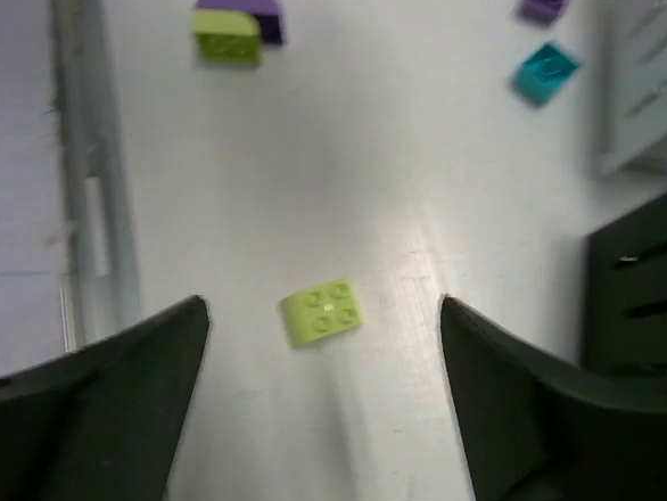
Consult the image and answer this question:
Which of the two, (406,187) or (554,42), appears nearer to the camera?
(406,187)

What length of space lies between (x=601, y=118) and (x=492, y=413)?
0.343m

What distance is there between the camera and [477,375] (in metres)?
0.110

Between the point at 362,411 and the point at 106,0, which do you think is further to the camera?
the point at 106,0

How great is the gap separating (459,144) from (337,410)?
0.217 m

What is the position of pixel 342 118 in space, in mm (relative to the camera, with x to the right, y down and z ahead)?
(7, -102, 348)

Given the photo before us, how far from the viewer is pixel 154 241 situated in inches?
12.48

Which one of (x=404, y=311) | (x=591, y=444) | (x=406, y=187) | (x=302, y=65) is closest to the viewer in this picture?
(x=591, y=444)

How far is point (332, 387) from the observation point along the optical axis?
29.1cm

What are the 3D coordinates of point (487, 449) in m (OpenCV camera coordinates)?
(0.036, 0.047, 0.103)

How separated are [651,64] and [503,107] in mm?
100

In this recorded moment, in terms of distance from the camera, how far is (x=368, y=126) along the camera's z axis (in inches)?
13.66

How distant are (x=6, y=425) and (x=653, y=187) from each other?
409mm

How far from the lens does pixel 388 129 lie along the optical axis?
1.138ft

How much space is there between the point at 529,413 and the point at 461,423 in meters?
0.048

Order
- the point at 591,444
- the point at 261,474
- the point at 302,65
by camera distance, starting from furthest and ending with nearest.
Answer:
1. the point at 302,65
2. the point at 261,474
3. the point at 591,444

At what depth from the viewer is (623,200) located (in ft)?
1.095

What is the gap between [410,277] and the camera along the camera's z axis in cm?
31.4

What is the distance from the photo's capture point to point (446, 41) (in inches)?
14.62

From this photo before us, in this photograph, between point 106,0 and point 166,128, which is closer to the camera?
point 166,128

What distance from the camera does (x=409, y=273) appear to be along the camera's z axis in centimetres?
31.4

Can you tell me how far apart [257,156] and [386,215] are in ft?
0.349

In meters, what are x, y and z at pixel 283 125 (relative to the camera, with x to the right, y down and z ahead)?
(-0.038, -0.096, 0.345)
